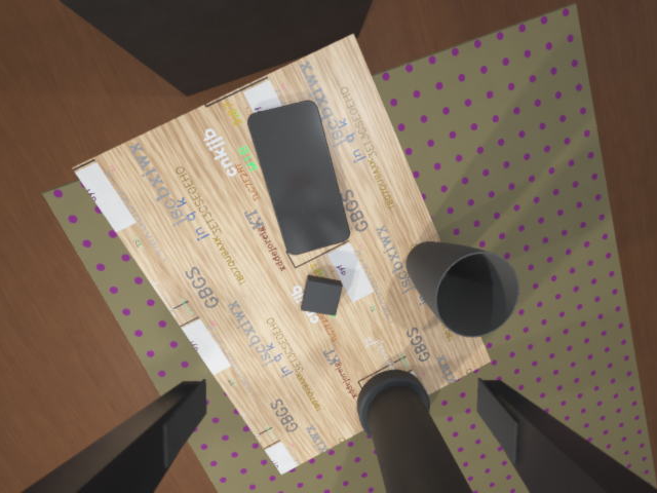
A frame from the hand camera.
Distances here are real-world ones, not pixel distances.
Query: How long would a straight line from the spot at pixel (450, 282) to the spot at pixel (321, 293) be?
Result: Approximately 14.7 cm
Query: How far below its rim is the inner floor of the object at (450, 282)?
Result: Approximately 10.8 cm
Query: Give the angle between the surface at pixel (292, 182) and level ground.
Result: Approximately 0 deg
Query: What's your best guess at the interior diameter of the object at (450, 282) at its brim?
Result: Approximately 7.3 cm
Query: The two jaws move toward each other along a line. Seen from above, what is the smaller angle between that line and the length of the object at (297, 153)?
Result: Approximately 75 deg
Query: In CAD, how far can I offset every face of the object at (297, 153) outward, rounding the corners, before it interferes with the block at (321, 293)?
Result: Approximately 2.6 cm
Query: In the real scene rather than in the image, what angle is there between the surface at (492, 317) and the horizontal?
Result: Approximately 88 deg
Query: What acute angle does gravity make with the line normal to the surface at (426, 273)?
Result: Approximately 86 deg
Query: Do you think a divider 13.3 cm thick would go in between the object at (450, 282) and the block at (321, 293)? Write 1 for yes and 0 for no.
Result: 0
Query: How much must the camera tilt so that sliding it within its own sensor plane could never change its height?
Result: Approximately 12 deg
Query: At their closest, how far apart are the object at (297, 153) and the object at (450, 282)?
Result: Approximately 7.2 cm
